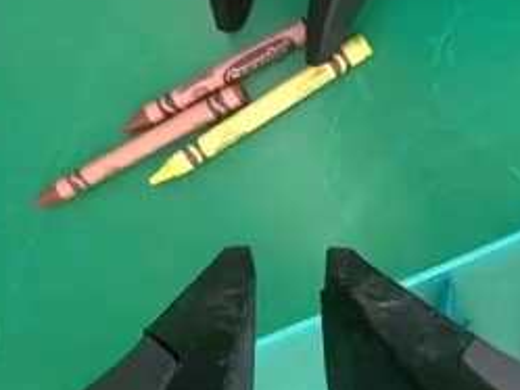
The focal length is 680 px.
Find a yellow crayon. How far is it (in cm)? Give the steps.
Position in the image: (303, 84)
Edges: (151, 181), (367, 43)
Apparent size = √((367 − 151)² + (181 − 43)²) = 256 px
Real size ≈ 9.1 cm
Depth = focal length × real size ÷ apparent size = 680 × 9.1 ÷ 256 = 24.2 cm
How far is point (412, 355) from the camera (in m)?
0.07
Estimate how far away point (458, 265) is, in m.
0.22
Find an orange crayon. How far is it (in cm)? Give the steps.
Position in the image: (228, 101)
Edges: (39, 205), (243, 91)
Apparent size = √((243 − 39)² + (205 − 91)²) = 234 px
Real size ≈ 9.1 cm
Depth = focal length × real size ÷ apparent size = 680 × 9.1 ÷ 234 = 26.4 cm
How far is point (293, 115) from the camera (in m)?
0.24
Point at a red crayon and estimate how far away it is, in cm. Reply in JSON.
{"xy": [274, 46], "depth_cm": 24.3}
